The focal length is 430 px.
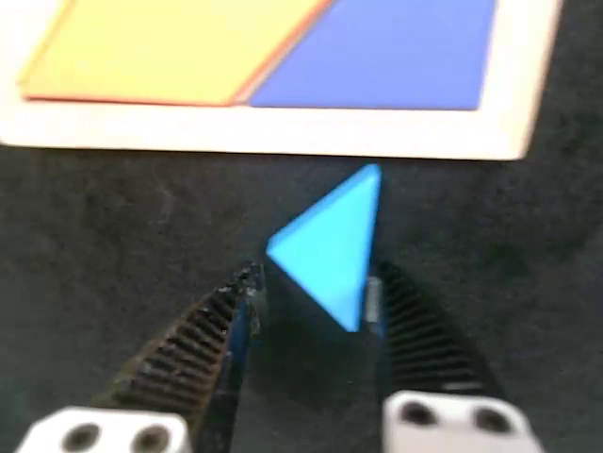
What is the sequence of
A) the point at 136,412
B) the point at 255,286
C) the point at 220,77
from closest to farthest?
1. the point at 136,412
2. the point at 220,77
3. the point at 255,286

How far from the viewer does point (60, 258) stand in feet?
0.434

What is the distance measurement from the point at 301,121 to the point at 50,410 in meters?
0.148

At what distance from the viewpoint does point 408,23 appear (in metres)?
0.091

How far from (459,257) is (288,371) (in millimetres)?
68

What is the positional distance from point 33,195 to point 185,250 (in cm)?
4.5

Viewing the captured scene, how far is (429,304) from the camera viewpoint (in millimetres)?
108

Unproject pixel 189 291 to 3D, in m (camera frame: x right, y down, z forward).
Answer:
(-0.033, 0.022, 0.132)

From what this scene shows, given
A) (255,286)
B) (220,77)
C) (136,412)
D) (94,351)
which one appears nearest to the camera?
(136,412)

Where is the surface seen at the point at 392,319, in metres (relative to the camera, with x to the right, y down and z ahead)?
(0.024, 0.024, 0.105)

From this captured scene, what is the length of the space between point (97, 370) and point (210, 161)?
9.2 cm

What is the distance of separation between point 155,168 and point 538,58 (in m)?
0.095

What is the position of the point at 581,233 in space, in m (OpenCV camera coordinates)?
(0.074, 0.004, 0.112)

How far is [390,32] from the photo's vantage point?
0.303 feet

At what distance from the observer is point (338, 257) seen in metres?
0.119

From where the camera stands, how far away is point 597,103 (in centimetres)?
9.5

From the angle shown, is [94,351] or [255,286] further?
[94,351]

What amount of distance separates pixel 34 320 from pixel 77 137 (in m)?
0.072

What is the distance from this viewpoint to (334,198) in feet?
0.370

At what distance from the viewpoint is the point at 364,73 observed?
97 mm

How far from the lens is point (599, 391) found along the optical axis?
0.434 feet

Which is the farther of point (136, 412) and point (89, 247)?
point (89, 247)

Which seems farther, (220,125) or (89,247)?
(89,247)
